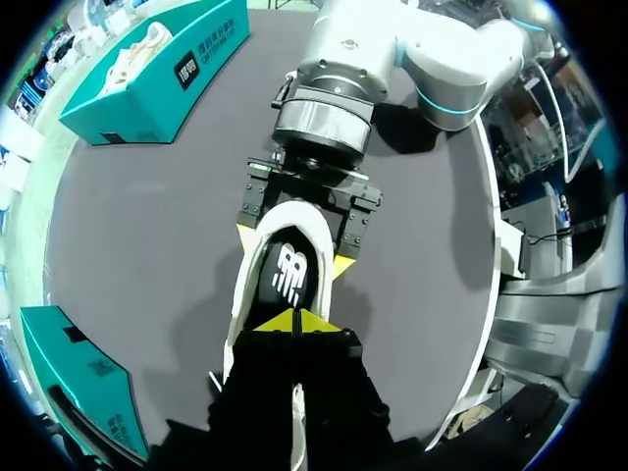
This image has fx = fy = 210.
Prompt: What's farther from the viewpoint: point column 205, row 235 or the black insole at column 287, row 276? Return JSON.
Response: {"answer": "point column 205, row 235"}

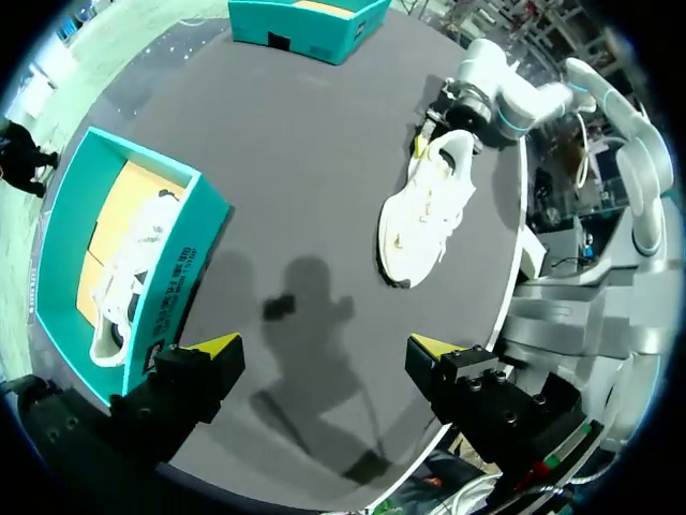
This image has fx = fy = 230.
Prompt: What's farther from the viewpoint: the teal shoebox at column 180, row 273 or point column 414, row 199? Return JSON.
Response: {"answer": "point column 414, row 199"}

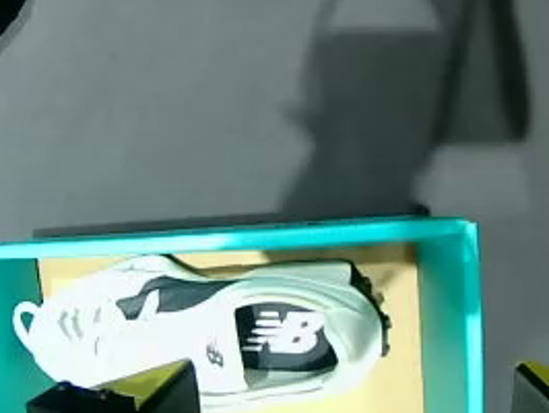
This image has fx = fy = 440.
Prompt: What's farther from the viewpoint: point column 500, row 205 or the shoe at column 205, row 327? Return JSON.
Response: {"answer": "point column 500, row 205"}

